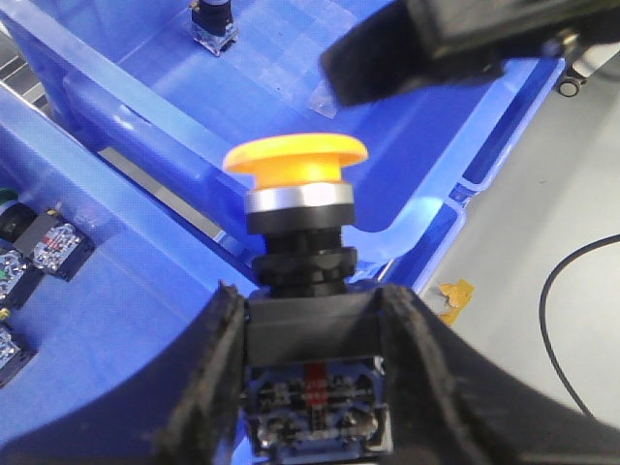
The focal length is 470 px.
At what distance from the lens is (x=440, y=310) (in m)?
1.254

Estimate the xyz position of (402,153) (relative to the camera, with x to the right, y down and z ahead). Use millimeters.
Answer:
(86, -54, 447)

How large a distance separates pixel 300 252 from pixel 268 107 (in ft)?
1.169

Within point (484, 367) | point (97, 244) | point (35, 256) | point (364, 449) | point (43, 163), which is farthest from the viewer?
point (97, 244)

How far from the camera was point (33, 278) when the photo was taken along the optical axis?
35.3 centimetres

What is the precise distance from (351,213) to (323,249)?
0.013 meters

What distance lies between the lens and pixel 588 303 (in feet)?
4.191

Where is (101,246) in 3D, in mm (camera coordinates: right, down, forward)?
(-161, 27, 368)

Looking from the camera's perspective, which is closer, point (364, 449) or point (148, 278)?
point (364, 449)

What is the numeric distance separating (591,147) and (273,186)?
164.8 centimetres

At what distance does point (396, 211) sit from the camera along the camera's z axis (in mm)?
250

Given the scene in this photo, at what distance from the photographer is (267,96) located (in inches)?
18.13

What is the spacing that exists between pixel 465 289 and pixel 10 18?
1.203 metres

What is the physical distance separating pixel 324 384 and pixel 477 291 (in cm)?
125.9

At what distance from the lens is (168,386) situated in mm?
76

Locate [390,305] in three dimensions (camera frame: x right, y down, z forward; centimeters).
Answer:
(1.8, 2.1, 10.8)

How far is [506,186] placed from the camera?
142.3cm

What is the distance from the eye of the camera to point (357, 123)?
1.514 feet

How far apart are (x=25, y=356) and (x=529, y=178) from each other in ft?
4.627

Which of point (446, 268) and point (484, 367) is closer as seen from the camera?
point (484, 367)

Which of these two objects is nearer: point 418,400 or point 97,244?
point 418,400

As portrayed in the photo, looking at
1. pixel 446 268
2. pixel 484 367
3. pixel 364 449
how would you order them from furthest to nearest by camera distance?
pixel 446 268 → pixel 364 449 → pixel 484 367

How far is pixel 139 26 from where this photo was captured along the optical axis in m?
0.445
